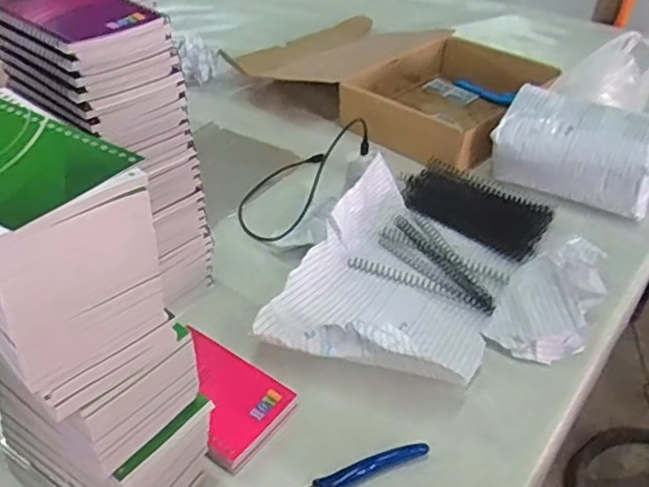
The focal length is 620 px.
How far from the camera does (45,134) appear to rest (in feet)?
1.036

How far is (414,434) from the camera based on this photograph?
509 mm

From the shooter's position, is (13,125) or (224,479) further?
(224,479)

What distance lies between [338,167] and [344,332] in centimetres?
32.3

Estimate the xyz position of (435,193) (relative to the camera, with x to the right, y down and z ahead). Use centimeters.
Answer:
(12.8, -5.8, 73.4)

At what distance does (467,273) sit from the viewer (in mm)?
659

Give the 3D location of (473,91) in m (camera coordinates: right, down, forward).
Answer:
(0.231, -0.236, 0.982)

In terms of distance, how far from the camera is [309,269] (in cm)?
62.0

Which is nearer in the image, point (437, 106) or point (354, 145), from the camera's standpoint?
point (354, 145)

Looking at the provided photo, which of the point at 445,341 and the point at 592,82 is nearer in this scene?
the point at 445,341

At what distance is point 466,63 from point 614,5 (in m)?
0.400

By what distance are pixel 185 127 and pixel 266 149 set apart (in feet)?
1.089

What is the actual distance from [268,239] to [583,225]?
35.3 cm

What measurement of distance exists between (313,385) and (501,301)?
202mm

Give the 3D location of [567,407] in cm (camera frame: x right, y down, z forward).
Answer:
(21.1, 14.3, 55.7)

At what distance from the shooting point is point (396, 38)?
1.088 m

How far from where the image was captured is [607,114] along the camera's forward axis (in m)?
0.723

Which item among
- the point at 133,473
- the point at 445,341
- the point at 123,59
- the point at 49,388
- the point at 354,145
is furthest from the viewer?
the point at 354,145

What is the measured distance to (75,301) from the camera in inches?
12.01

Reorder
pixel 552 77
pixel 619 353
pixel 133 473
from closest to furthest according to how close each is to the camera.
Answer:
pixel 133 473 → pixel 552 77 → pixel 619 353

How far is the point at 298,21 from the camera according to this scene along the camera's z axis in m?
1.420

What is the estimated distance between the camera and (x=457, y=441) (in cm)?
51.0

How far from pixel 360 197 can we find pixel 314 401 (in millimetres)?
247
